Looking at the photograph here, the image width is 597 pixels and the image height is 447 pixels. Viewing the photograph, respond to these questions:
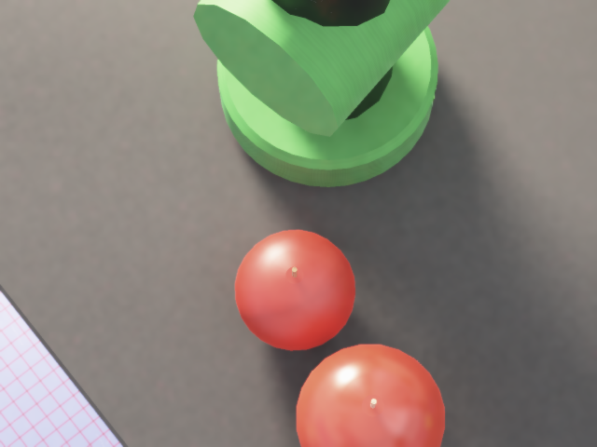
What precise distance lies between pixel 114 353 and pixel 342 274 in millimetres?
130

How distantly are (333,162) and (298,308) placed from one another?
87 millimetres

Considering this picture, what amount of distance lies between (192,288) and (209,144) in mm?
81

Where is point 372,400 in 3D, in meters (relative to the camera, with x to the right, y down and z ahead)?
(0.034, 0.082, 0.696)

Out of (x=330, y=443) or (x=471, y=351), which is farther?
(x=471, y=351)

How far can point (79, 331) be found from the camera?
0.79 meters

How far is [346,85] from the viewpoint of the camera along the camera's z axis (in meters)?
0.69

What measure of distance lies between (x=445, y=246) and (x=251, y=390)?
0.13 metres

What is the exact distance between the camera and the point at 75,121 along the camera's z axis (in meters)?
0.82

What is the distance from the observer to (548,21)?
0.84m

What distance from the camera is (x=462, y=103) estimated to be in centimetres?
82.3

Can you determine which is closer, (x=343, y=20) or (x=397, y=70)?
(x=343, y=20)

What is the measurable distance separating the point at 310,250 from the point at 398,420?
0.317ft

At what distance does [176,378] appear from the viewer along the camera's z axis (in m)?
0.78

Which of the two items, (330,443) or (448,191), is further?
(448,191)

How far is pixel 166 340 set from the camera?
2.573 feet

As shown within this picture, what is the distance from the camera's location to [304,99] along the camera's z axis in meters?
0.70

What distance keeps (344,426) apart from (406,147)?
16.8 cm

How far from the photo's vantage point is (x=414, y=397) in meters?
0.71

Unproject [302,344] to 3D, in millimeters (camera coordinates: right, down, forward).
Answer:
(2, 60, 748)

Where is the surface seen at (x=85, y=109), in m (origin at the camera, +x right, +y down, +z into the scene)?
(-0.116, -0.062, 0.824)
